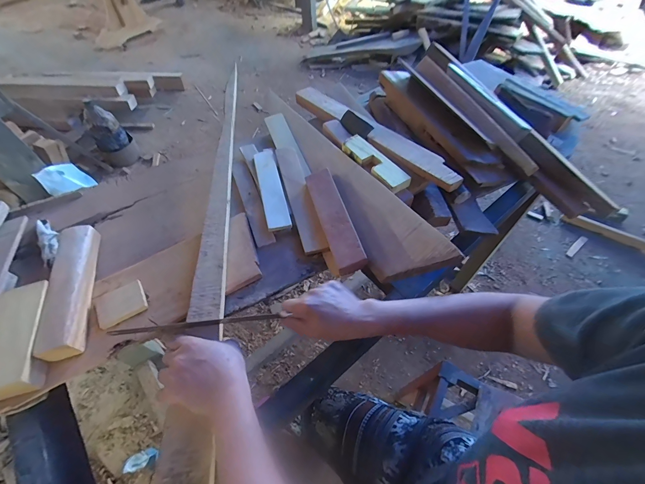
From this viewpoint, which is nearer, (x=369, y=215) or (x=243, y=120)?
(x=369, y=215)

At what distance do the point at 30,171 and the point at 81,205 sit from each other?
3.715ft

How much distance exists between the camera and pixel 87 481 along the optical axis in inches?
15.39

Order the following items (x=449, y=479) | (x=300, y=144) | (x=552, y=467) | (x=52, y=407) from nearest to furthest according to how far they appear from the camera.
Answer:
1. (x=552, y=467)
2. (x=449, y=479)
3. (x=52, y=407)
4. (x=300, y=144)

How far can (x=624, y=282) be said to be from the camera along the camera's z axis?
49.98 inches

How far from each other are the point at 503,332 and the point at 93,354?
565mm

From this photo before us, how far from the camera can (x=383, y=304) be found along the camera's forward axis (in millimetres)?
407

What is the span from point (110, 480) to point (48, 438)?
714 millimetres

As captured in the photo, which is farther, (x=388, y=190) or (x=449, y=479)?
(x=388, y=190)

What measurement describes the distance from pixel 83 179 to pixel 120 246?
1282 mm

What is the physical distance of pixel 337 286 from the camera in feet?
1.417

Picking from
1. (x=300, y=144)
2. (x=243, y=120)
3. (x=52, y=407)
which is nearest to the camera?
(x=52, y=407)

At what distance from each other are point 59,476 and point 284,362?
738 millimetres

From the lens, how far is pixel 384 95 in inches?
30.43

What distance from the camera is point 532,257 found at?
1317 mm

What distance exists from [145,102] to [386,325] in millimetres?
2429

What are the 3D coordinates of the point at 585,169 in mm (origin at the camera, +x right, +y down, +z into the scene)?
(1471, -408, 1637)

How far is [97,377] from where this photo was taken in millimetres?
1026

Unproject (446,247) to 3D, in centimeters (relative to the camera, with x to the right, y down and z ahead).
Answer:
(18.5, 0.9, 43.6)

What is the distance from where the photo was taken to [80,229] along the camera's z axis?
508mm

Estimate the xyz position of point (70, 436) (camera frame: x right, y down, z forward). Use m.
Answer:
(-0.357, 0.276, 0.415)

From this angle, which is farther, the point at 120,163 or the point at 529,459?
the point at 120,163

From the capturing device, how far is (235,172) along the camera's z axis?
65.0 centimetres
